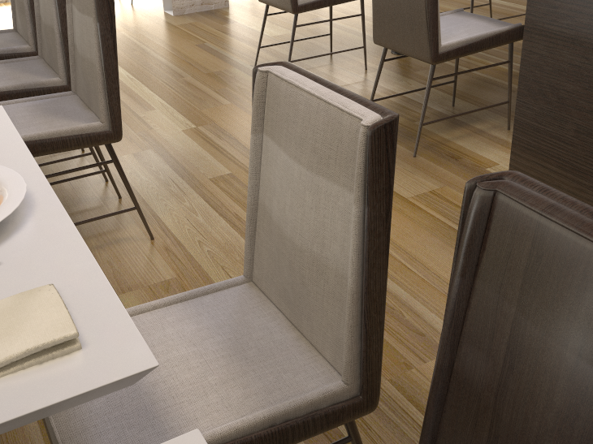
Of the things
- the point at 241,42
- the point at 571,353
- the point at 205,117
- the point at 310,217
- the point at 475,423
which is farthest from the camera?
the point at 241,42

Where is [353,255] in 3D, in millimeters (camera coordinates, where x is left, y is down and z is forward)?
(-86, 50, 1091)

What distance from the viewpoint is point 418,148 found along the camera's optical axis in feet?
10.4

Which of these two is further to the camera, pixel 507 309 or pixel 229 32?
pixel 229 32

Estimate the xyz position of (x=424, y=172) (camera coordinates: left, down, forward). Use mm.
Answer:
(-521, -203, 2941)

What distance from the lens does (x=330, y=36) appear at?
4.39m

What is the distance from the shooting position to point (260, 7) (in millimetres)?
5703

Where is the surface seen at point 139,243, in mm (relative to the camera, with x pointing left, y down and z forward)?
(552, 74, 2519)

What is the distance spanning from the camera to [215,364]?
48.5 inches

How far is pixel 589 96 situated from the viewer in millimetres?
1954

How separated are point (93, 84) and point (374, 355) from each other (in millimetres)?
1520

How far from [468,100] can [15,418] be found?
10.7 feet

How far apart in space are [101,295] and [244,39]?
417 cm

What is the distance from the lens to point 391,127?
1.03 metres

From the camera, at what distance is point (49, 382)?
2.54 ft

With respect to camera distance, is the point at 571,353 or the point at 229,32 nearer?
the point at 571,353

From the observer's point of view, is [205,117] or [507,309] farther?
[205,117]

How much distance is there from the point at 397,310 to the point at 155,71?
272 cm

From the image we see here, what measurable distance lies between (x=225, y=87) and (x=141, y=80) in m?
0.53

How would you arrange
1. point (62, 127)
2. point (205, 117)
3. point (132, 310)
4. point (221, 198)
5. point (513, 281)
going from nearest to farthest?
point (513, 281) < point (132, 310) < point (62, 127) < point (221, 198) < point (205, 117)

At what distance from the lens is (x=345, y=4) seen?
5687 mm

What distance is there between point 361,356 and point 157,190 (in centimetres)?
187

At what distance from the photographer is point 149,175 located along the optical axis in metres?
3.00
